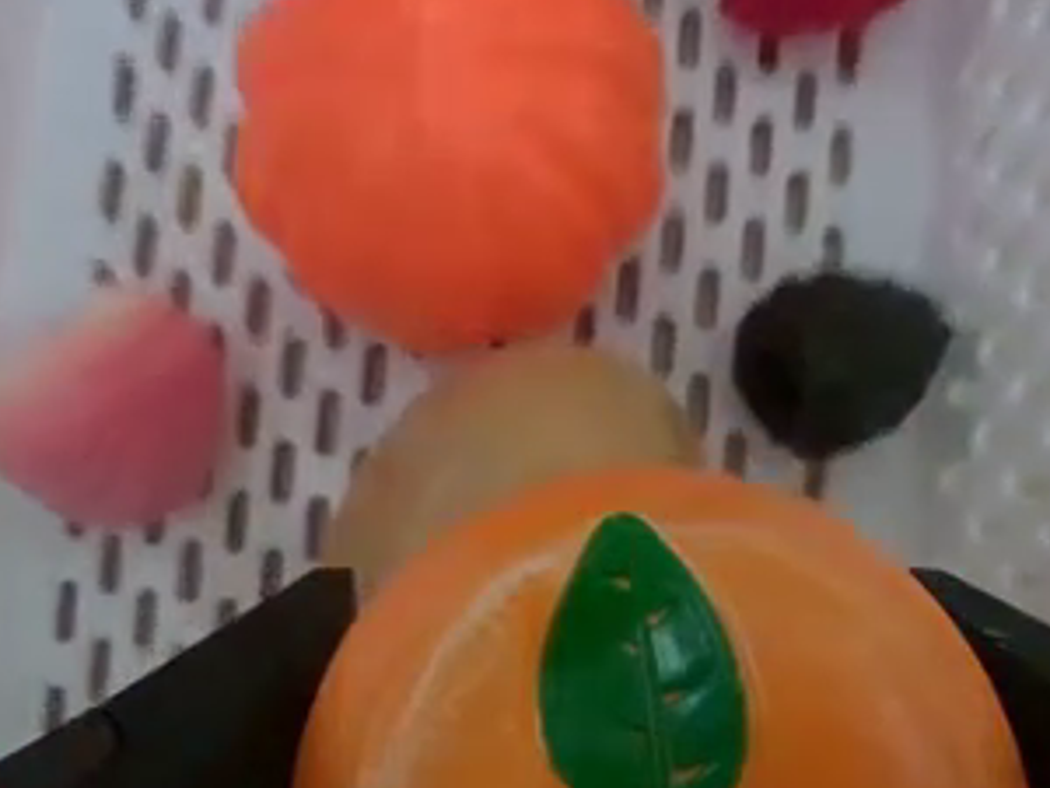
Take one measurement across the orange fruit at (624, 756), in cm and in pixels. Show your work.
Actual size: about 4.7 cm
Opposite edges: (302, 756), (1016, 756)
Size in pixels = 1016 - 302 = 714 px
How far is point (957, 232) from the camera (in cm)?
15.6
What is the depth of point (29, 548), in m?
0.15
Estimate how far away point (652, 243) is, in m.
0.16
